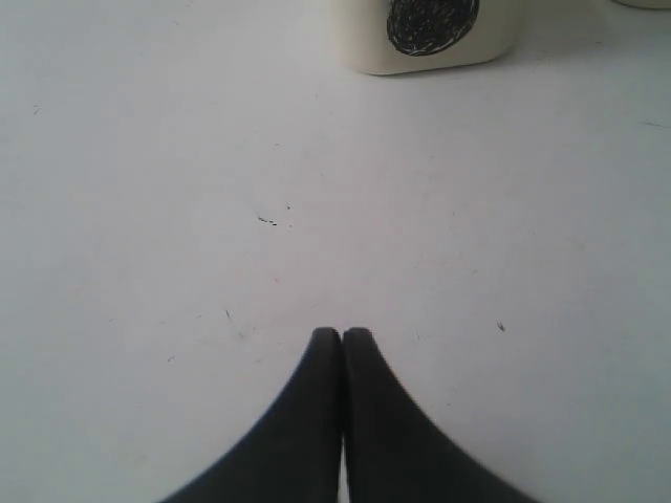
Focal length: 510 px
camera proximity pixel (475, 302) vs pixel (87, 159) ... pixel (475, 302)
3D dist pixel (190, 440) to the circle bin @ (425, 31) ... 274mm
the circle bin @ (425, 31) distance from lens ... 335mm
